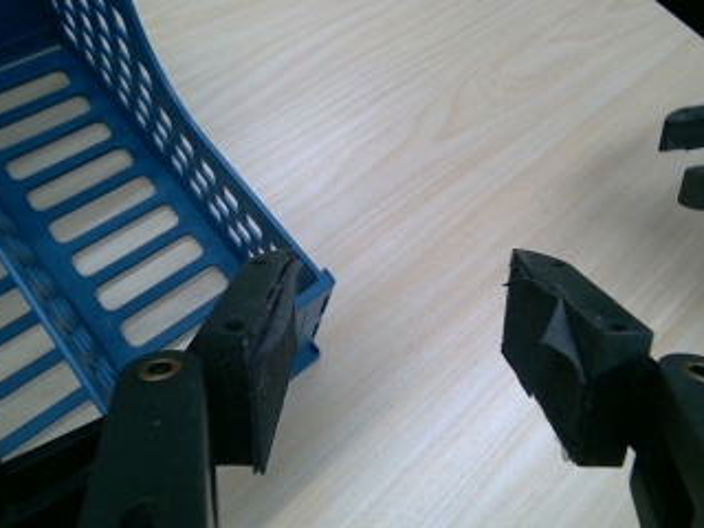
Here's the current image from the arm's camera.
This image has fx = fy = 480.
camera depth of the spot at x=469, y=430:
25.2 cm
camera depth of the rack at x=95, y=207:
27.0 cm
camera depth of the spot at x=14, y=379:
22.7 cm
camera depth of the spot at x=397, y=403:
25.2 cm
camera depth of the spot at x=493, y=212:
31.3 cm
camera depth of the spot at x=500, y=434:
25.4 cm
